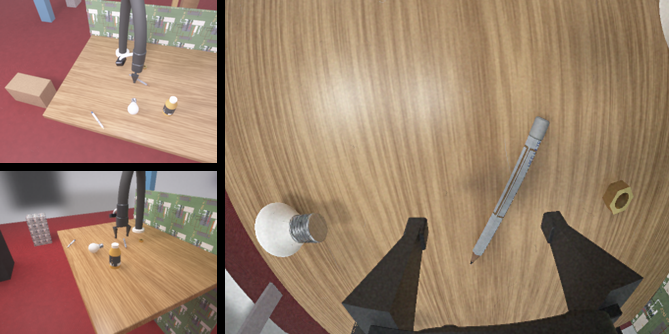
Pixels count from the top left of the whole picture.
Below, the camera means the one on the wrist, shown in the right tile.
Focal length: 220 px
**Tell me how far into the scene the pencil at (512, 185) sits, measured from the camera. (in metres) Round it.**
0.15 m.

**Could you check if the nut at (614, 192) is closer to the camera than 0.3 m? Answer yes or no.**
Yes.

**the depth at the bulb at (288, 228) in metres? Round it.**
0.15 m.

